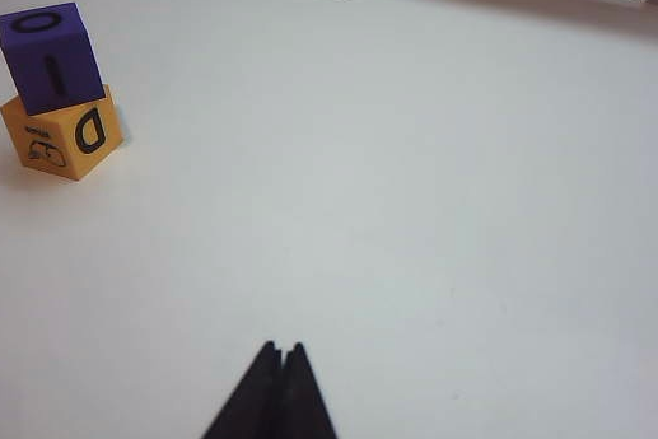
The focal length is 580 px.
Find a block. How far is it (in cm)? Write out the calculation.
Pixel: (46, 48)
Endpoints: (37, 9), (62, 107)
Size in the image = √((62 − 37)² + (107 − 9)²) = 101 px
Real size ≈ 6.9 cm
Distance = focal length × real size / size in the image = 580 × 6.9 / 101 = 39.6 cm
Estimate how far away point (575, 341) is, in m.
0.311
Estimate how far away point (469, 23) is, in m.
0.618
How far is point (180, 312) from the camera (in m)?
0.323
